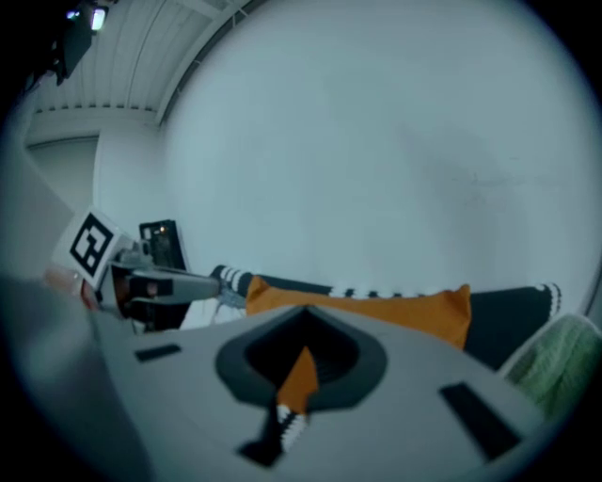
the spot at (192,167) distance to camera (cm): 82.5
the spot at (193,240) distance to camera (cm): 99.2
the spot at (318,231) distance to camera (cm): 42.8
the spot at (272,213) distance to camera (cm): 50.7
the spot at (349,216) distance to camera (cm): 37.4
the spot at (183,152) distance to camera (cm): 90.1
